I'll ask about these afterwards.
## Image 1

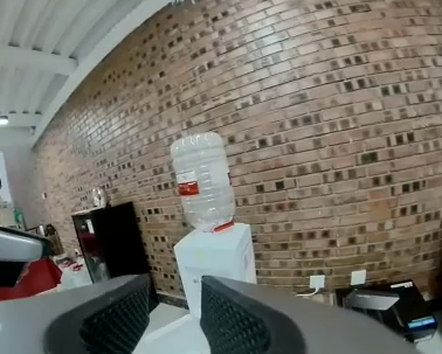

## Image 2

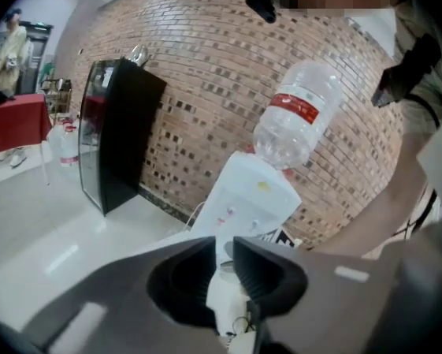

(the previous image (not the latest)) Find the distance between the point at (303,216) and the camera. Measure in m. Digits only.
0.96
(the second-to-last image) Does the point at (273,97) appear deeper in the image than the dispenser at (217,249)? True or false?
true
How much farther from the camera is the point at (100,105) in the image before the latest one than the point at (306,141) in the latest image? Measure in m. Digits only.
1.02
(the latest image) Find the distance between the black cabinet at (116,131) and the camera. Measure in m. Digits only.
0.54
